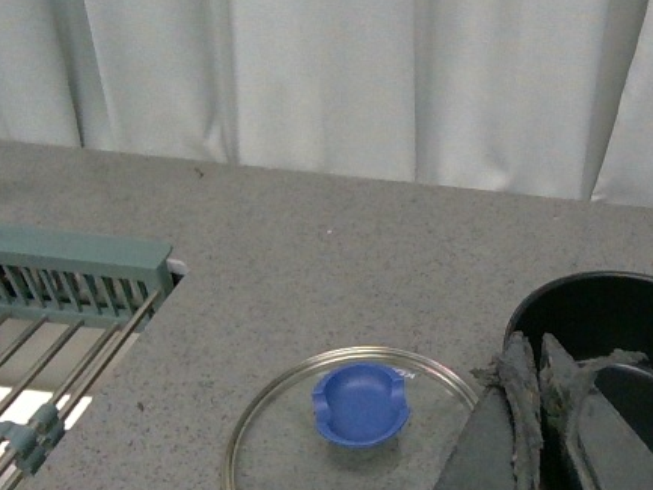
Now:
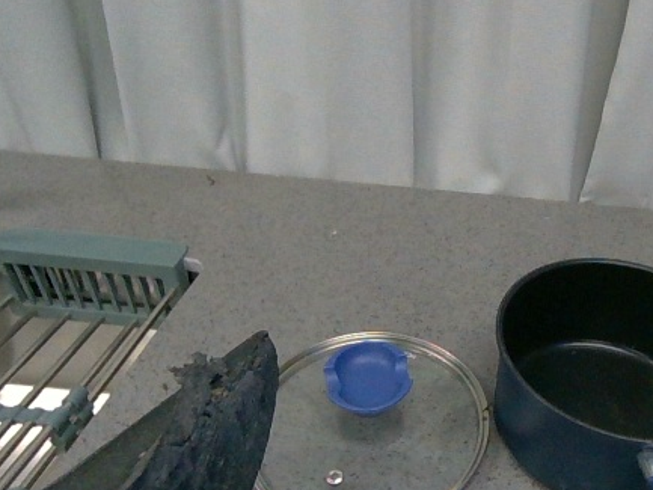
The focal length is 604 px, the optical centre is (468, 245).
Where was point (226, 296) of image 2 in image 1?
[212, 302]
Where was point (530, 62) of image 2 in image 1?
[541, 52]
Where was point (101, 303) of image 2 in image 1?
[80, 305]
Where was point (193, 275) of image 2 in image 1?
[178, 277]
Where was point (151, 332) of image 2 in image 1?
[134, 335]
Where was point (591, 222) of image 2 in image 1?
[604, 223]
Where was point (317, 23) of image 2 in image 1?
[312, 6]
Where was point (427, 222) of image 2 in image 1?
[429, 222]
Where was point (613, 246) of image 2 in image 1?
[626, 250]
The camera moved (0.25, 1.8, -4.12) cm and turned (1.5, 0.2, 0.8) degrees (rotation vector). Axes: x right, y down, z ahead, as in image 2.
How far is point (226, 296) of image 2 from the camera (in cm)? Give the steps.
Same point in image 1: (212, 302)
Lens distortion: small
With the camera's turn undone = (212, 302) rotated by (-1.5, -0.2, -0.8) degrees = (210, 322)
Shift in y = 322 − 296 = 26 px
Pixels from centre = 322 − 245 = 77 px
Depth = (focal length × move down − pixels from centre × move ahead) ÷ shift = (604 × 1.8 − 77 × (-4.12)) ÷ 26 = (1087.2 − (-317.24)) ÷ 26 = 1404.44 ÷ 26 = 54.0 cm
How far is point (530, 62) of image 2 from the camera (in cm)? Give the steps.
Same point in image 1: (541, 52)
Lens distortion: small
With the camera's turn undone = (541, 52) rotated by (-1.5, -0.2, -0.8) degrees = (536, 68)
Shift in x = 536 − 530 = 6 px, too small to triangulate
Depth by eye ≈ 61.7 cm
